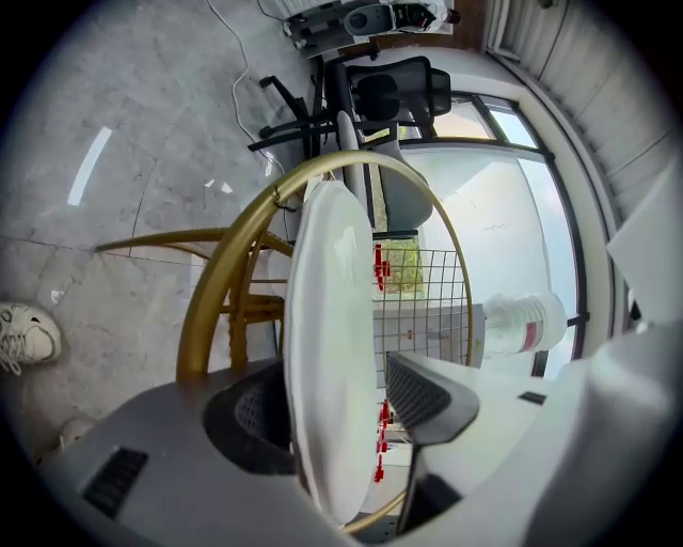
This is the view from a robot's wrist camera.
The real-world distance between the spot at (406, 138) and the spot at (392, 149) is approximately 1.049 m.
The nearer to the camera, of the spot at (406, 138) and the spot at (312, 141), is the spot at (312, 141).
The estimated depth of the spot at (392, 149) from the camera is 0.628 m.
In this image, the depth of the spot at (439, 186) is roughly 1.133 m.
